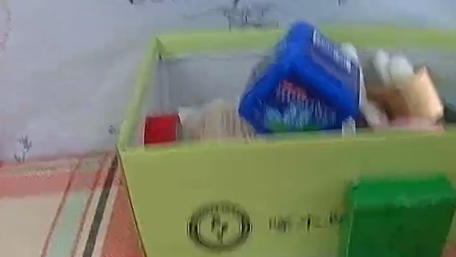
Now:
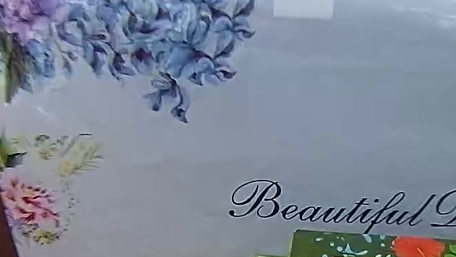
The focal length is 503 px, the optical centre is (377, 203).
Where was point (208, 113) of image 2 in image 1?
out of view
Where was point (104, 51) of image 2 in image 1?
out of view
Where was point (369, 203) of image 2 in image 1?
out of view
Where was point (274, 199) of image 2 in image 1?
out of view
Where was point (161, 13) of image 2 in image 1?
out of view
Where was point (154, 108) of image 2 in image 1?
out of view
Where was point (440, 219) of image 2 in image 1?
out of view
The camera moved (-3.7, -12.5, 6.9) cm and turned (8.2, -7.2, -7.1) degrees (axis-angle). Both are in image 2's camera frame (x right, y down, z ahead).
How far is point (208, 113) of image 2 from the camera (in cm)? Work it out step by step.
Same point in image 1: out of view, so can't triangulate
Depth by eye ~ 24.9 cm
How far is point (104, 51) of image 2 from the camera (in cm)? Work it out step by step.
Same point in image 1: out of view, so can't triangulate
Depth by eye ~ 22.5 cm
